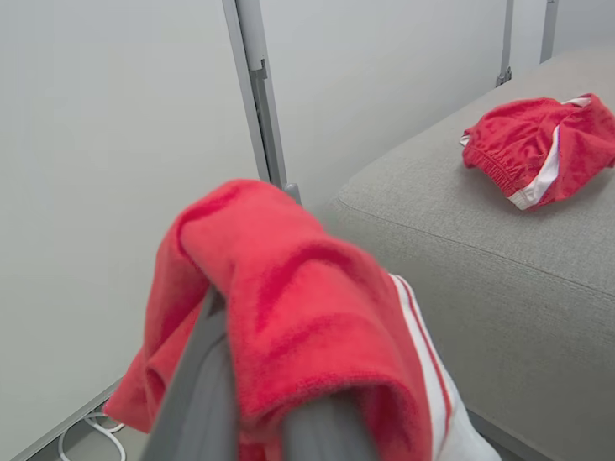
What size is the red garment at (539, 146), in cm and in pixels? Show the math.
True span ≈ 14.1 cm
Opposite edges: (493, 179), (602, 103)
Apparent span = sqrt((602 - 493)^2 + (179 - 103)^2) = 133 px
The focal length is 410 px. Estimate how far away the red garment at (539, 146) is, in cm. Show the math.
Distance from the camera = focal length * true span / apparent span = 410 * 14.1 / 133 = 43.5 cm
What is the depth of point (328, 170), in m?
0.97
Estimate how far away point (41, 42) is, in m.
0.51
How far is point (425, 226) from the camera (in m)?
0.49
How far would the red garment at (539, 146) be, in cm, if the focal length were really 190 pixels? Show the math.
Distance from the camera = focal length * true span / apparent span = 190 * 14.1 / 133 = 20.1 cm
